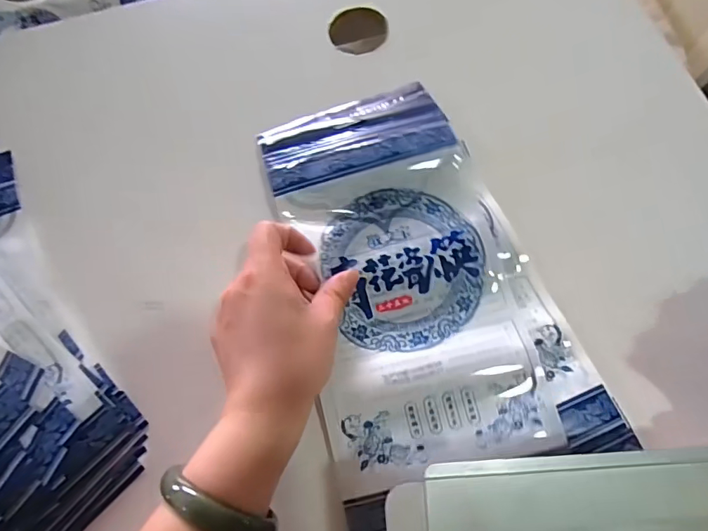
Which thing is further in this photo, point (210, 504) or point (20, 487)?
point (20, 487)

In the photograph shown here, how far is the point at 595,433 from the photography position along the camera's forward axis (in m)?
0.315

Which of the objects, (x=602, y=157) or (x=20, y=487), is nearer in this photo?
(x=20, y=487)

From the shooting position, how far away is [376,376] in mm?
324

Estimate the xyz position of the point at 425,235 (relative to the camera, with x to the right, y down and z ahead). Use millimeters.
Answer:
(54, -23, 365)

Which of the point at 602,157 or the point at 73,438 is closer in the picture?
the point at 73,438

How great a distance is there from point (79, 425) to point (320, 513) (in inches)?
6.52

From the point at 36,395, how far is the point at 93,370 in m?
0.035

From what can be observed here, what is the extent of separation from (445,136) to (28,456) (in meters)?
0.355

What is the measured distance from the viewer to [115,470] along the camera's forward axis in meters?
0.320

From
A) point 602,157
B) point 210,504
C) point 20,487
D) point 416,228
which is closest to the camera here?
point 210,504

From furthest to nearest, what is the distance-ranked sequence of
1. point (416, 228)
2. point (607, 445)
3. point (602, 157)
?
point (602, 157) > point (416, 228) > point (607, 445)

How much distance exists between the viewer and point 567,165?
1.373ft

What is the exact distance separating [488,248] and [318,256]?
0.412 feet

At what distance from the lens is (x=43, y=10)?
762 mm

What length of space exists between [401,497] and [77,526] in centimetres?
22.0

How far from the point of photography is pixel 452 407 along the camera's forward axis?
321mm

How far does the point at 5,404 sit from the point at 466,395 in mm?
285

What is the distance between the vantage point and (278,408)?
0.263 metres

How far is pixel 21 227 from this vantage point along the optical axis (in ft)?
1.239

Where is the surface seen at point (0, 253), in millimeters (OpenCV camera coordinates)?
(-266, -9, 363)

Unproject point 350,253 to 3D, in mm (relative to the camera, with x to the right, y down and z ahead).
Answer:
(-2, -9, 364)

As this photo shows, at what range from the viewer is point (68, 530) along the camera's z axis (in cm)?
30.3
